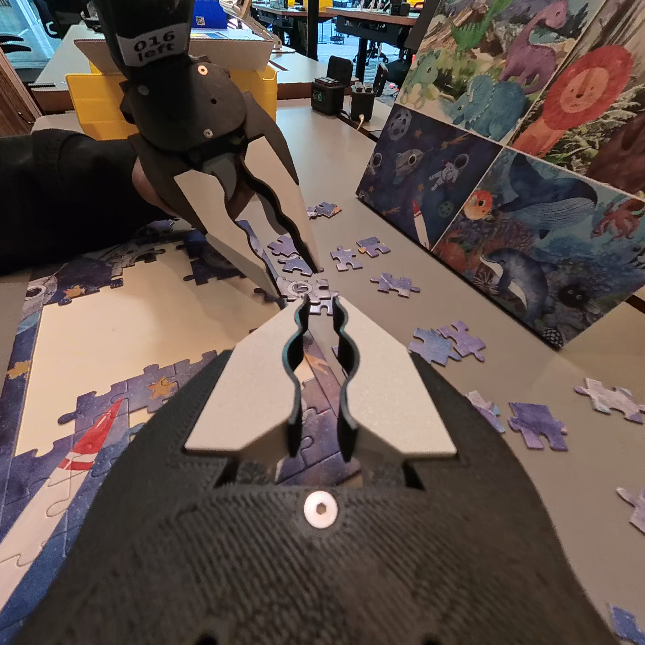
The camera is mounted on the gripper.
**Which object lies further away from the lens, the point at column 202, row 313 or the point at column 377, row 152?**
the point at column 377, row 152

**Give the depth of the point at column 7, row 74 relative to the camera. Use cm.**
Somewhere near 117.4 cm.

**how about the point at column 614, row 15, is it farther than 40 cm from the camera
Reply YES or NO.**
NO

